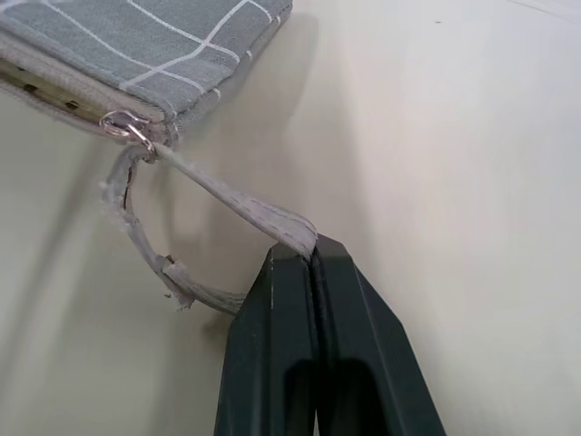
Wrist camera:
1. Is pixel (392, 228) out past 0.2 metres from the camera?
nope
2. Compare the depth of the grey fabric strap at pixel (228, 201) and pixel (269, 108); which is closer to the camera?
grey fabric strap at pixel (228, 201)
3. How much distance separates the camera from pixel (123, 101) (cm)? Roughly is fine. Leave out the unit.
8
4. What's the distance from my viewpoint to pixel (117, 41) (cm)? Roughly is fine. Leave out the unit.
9
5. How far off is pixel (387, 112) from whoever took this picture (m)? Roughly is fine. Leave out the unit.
0.13
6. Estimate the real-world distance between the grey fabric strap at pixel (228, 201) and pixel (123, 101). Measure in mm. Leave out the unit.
34
